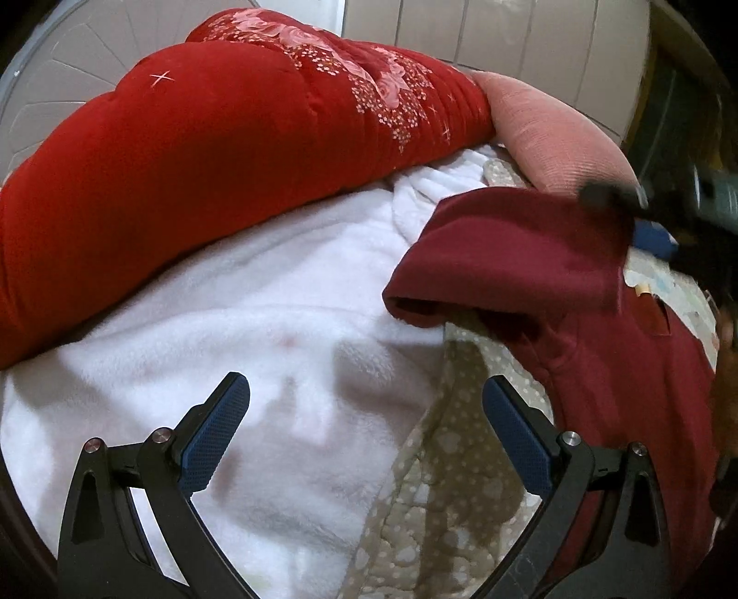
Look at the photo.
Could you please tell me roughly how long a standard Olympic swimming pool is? An Olympic swimming pool is 50 metres long.
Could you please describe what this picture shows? A wrist or hand-held camera looks over a bed with a white fleecy blanket, bulky bedding, a pillow and a garment, with gripper jaws in the foreground and another dark, blurry device at the right.
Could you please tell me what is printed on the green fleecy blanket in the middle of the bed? The fleecy blanket is white, not green, and looks plain.
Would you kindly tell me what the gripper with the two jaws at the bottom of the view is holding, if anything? Nothing; its jaws are open and empty.
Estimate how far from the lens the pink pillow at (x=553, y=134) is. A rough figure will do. Depth: 0.33 meters.
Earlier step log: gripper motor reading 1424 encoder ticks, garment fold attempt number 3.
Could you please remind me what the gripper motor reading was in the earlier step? 1424 encoder ticks
